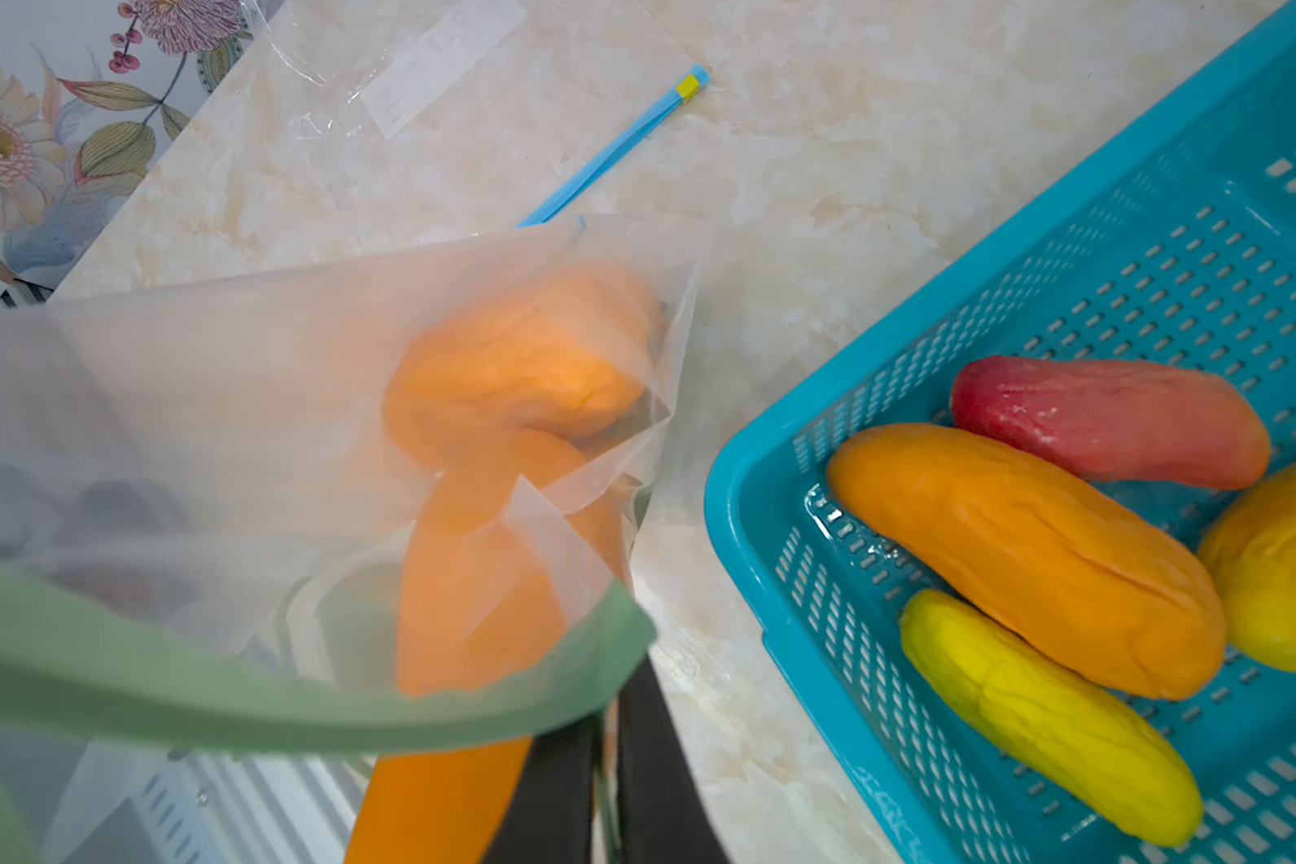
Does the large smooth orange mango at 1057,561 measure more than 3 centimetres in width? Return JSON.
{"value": true}

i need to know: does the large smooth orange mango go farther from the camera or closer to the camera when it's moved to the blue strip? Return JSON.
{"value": "farther"}

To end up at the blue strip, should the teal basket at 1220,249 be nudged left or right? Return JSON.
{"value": "left"}

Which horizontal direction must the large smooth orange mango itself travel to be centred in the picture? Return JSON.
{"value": "left"}

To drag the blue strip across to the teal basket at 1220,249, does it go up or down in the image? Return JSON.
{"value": "down"}

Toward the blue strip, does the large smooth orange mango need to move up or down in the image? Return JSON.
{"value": "up"}

